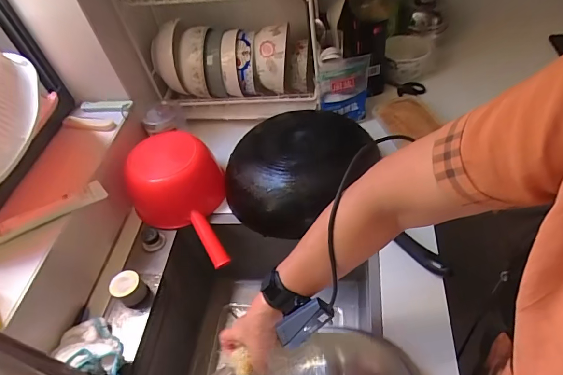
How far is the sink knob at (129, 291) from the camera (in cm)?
60.5
